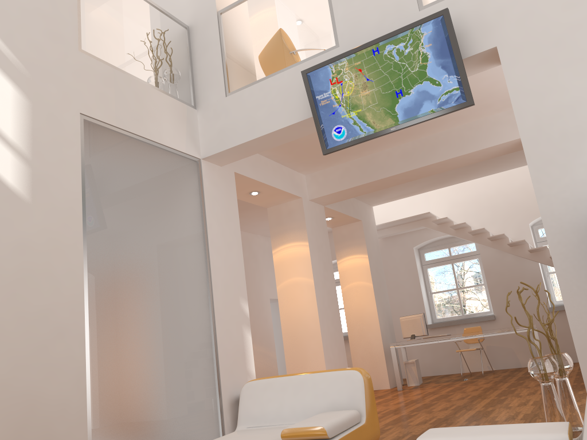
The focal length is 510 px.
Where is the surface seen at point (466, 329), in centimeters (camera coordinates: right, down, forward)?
(328, 206, 960)

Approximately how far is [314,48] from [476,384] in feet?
18.1

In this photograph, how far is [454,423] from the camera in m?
4.63

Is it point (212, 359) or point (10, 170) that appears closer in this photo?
point (10, 170)

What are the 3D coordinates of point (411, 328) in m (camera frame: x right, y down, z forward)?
(2.02, 1.86, 8.72)

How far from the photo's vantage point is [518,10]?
13.5 feet

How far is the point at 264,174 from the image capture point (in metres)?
6.74

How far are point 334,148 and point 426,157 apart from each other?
259cm

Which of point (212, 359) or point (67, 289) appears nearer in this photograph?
point (67, 289)

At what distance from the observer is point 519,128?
3956 millimetres

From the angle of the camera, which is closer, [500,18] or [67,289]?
[67,289]

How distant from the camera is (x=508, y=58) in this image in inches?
161

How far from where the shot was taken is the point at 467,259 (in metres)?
10.5

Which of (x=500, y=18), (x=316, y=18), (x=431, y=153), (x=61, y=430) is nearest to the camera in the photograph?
(x=61, y=430)

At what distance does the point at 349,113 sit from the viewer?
15.1 feet

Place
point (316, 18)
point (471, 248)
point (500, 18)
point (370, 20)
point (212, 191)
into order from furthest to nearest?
point (471, 248) > point (212, 191) > point (316, 18) > point (370, 20) > point (500, 18)

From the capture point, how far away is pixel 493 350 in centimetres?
969

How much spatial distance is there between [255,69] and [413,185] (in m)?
4.54

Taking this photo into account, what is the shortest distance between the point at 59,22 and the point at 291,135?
2.35m

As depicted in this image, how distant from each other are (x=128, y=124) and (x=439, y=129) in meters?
3.98

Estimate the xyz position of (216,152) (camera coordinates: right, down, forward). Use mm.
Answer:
(-839, -739, 5529)

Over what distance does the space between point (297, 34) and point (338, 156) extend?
90.4 inches

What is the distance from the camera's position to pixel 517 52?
4.05 metres
